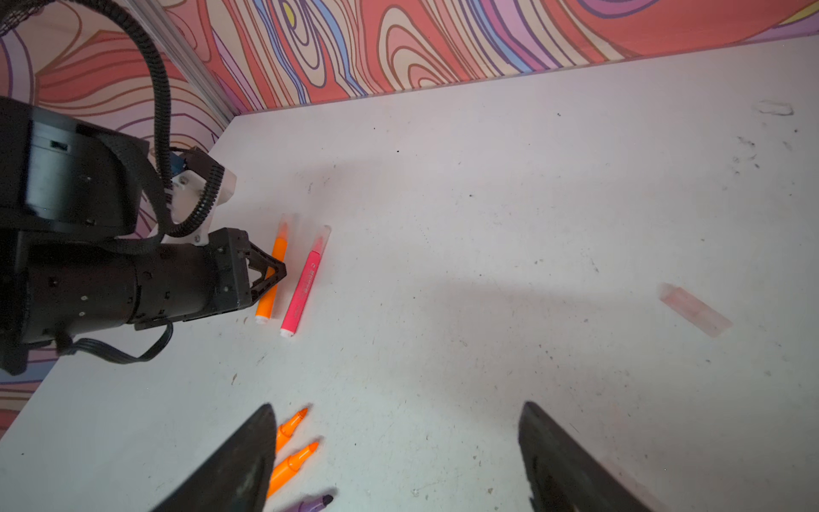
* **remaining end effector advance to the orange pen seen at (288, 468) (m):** 0.081
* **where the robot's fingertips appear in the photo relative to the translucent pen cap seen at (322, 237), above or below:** below
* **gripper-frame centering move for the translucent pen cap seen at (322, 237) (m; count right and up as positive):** -0.101, -0.064
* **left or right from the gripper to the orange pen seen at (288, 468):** left
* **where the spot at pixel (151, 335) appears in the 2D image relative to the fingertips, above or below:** above
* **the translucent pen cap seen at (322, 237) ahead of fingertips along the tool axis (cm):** 29.1
